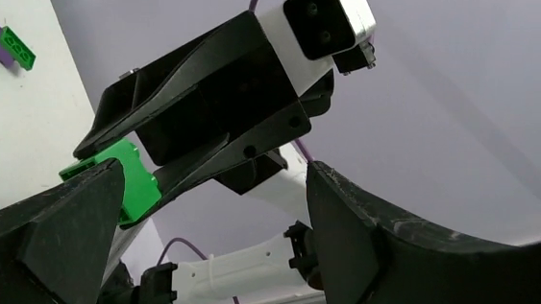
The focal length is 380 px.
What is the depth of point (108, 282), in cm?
65.5
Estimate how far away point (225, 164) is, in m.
0.207
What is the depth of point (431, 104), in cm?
76.8
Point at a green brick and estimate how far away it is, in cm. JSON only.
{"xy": [10, 42], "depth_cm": 54.8}
